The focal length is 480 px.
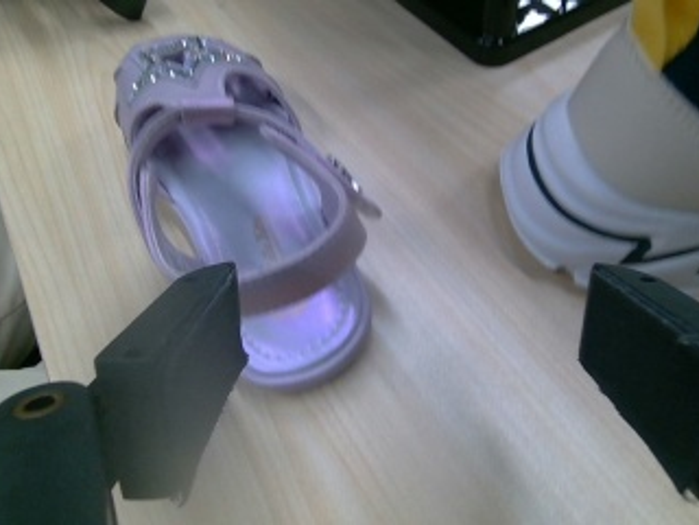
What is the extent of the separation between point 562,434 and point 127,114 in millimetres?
193

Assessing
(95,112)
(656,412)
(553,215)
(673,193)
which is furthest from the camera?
(95,112)

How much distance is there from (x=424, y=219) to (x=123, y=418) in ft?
0.484

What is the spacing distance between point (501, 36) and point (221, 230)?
0.545 feet

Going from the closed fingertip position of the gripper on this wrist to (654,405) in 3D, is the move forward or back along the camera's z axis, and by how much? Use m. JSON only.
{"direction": "back", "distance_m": 0.038}

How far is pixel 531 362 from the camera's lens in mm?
159

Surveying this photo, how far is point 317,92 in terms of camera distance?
0.244m

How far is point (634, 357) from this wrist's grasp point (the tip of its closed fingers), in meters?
0.049

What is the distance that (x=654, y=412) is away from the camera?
0.074m

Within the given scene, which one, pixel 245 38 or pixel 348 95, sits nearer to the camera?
pixel 348 95

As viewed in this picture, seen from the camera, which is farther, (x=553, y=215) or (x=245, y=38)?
(x=245, y=38)

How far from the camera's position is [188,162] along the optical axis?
17.9 centimetres

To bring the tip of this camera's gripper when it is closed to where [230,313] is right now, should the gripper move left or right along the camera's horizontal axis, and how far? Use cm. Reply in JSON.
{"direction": "left", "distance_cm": 3.6}

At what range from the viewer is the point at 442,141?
0.217 meters

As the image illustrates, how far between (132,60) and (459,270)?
0.532 feet

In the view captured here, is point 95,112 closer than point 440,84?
No

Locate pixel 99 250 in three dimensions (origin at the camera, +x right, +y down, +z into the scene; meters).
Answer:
(-0.105, -0.005, 0.203)

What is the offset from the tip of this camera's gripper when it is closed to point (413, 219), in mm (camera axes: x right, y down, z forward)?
(13, -24, 83)

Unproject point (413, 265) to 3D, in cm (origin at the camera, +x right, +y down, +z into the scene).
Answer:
(2.5, 0.1, 18.4)

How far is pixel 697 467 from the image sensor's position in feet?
0.215

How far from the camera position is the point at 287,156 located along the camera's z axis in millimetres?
156

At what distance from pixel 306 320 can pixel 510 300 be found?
0.243 feet

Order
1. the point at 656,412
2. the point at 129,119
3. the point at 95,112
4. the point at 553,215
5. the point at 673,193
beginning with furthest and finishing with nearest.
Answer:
the point at 95,112, the point at 129,119, the point at 553,215, the point at 673,193, the point at 656,412

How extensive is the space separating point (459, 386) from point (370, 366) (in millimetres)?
31

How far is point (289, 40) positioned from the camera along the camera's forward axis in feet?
0.886

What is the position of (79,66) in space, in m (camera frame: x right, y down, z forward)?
(-0.157, -0.114, 0.281)

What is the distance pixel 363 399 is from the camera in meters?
0.159
